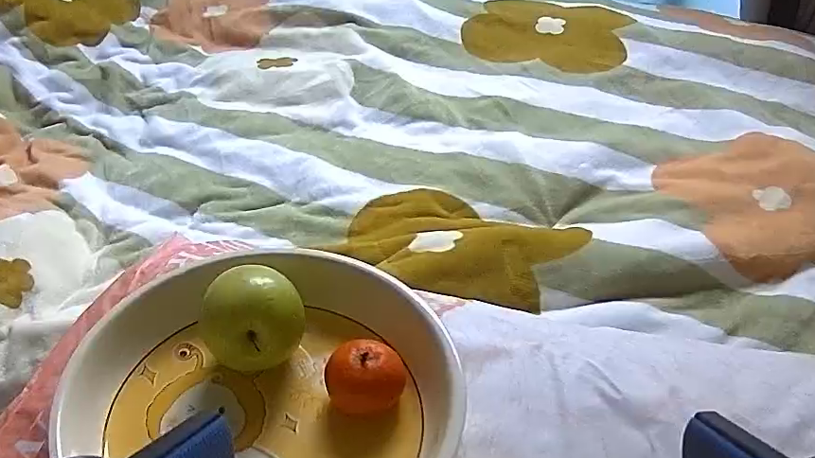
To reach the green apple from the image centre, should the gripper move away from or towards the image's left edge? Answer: towards
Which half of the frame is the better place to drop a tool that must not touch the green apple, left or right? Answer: right
